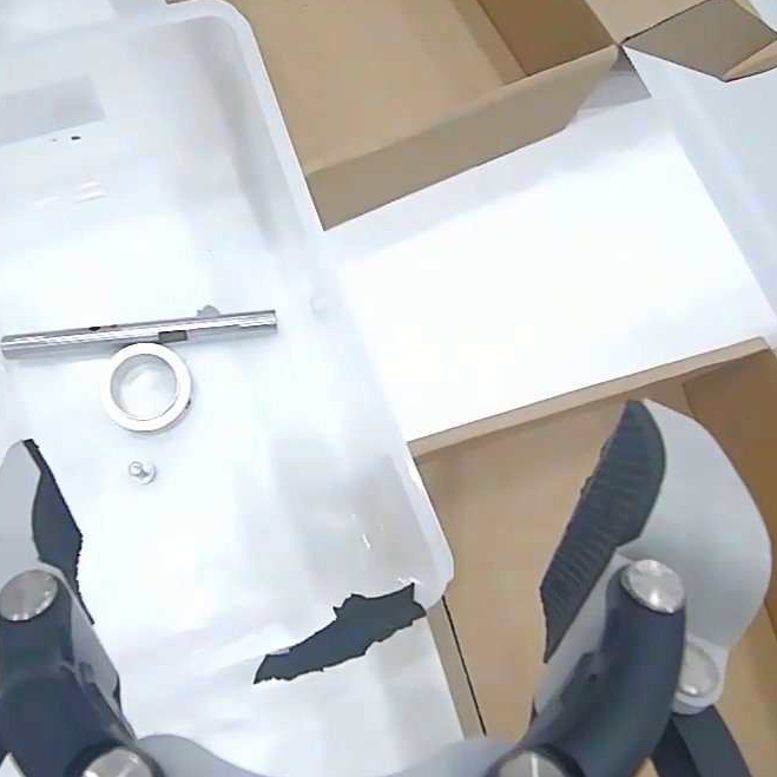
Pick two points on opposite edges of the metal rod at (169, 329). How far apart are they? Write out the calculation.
Real size: about 15.1 cm
Edge pixels: (3, 350), (275, 317)
Size in pixels = sqrt((275 - 3)^2 + (350 - 317)^2) = 274 px
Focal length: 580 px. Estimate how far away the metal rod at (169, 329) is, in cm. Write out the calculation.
Distance from the camera = focal length * real size / size in pixels = 580 * 15.1 / 274 = 32.0 cm
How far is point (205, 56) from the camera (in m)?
0.286
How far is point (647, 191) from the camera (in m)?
0.394
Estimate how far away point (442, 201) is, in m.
0.375
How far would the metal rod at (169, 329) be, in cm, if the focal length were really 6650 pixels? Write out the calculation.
Distance from the camera = focal length * real size / size in pixels = 6650 * 15.1 / 274 = 366.5 cm
